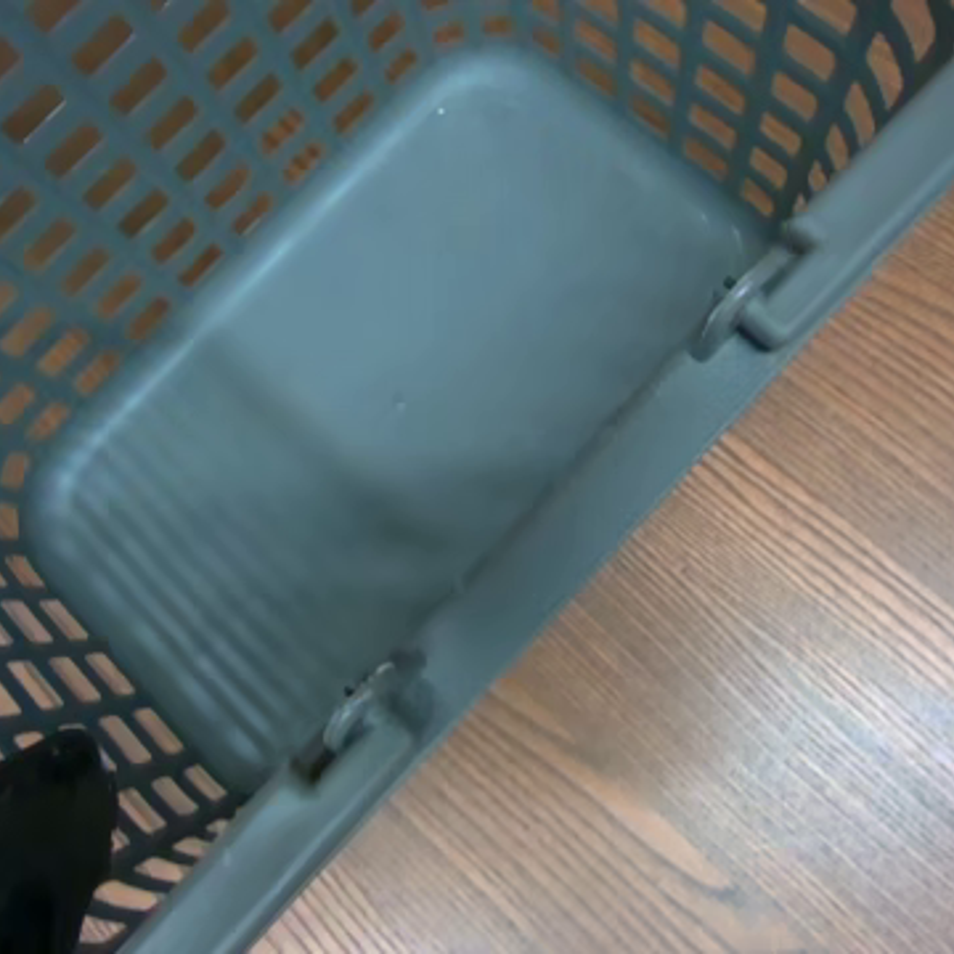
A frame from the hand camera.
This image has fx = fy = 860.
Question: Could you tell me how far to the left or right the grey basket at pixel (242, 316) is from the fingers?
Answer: 155 mm left.

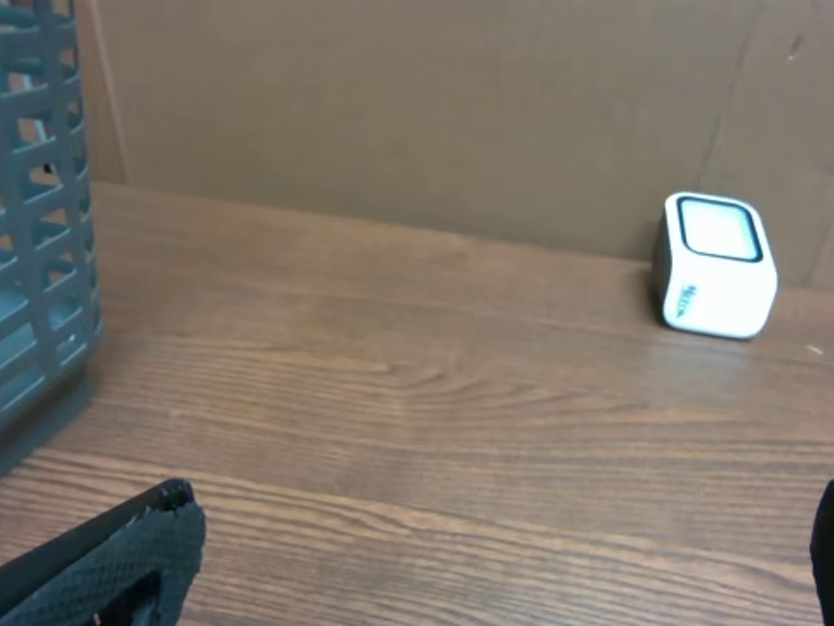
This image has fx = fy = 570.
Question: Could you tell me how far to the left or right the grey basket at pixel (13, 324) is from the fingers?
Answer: 216 mm left.

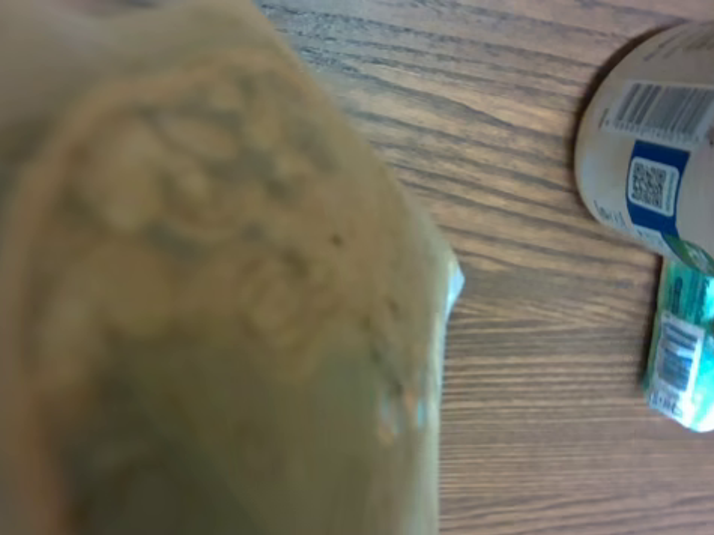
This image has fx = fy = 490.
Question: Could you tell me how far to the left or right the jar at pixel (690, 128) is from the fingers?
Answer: 90 mm right.

